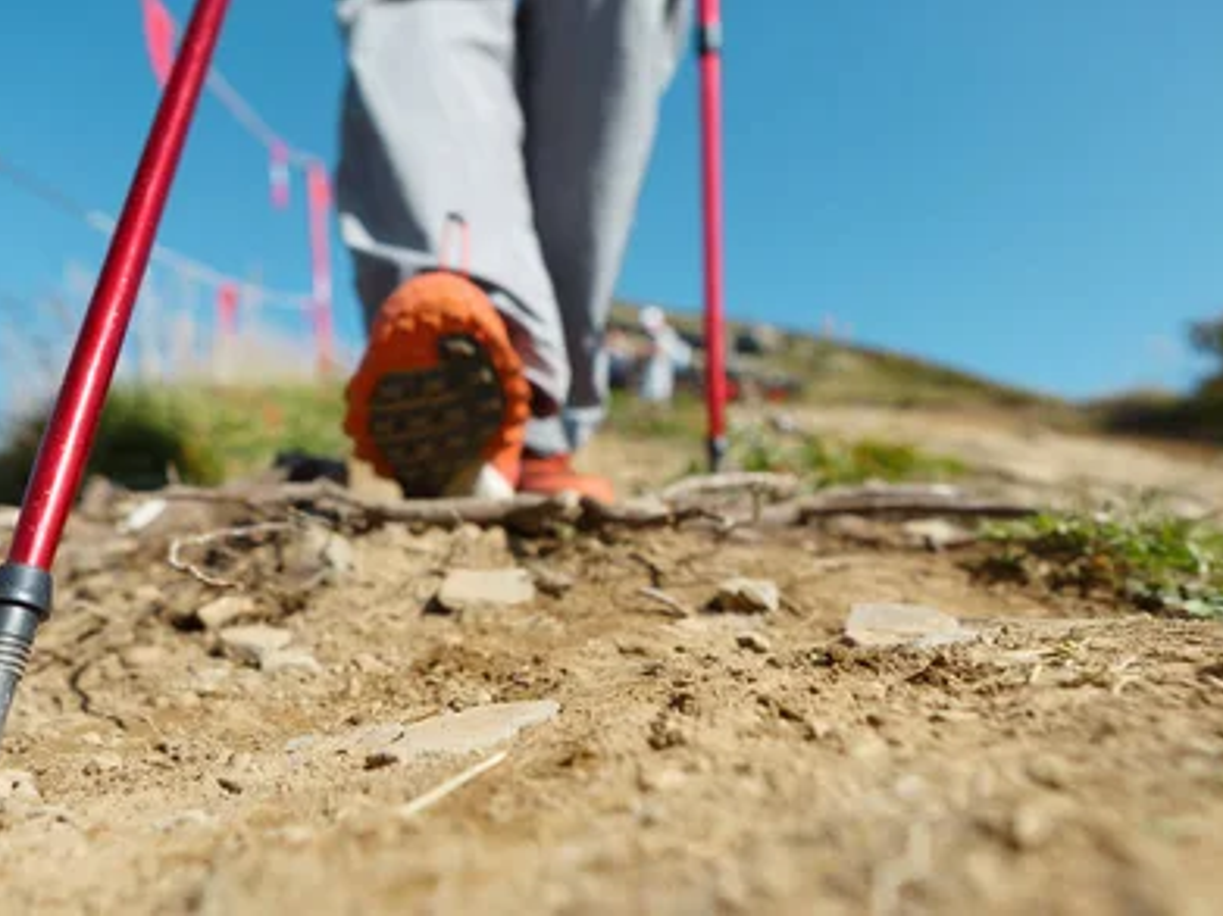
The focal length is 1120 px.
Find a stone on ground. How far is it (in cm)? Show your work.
Position in the image: (470, 729)
Opposite edges: (386, 748), (558, 708)
Span in the image = √((558 − 386)² + (748 − 708)²) = 177 px
Actual span ≈ 5.7 cm
Depth = focal length × actual span / span in the image = 1120 × 5.7 / 177 = 36.1 cm
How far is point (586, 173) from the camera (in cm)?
70.3
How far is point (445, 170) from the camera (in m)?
0.636
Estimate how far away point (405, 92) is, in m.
0.646
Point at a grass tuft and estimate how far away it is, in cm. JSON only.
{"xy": [1174, 570], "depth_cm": 54.4}
